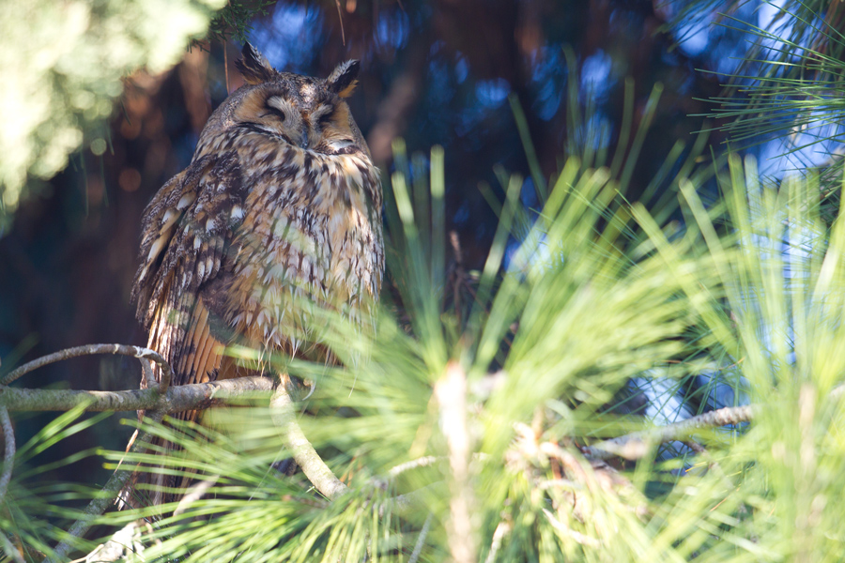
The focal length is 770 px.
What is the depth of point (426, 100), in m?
0.686
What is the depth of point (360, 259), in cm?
54.4
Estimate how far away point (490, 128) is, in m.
0.685
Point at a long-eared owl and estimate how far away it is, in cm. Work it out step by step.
Location: (260, 227)
Opposite edges: (151, 497), (346, 62)
Apparent size = sqrt((346 - 151)^2 + (497 - 62)^2) = 477 px
True size: about 34.0 cm
Distance from the camera = focal length * true size / apparent size = 770 * 34.0 / 477 = 54.9 cm
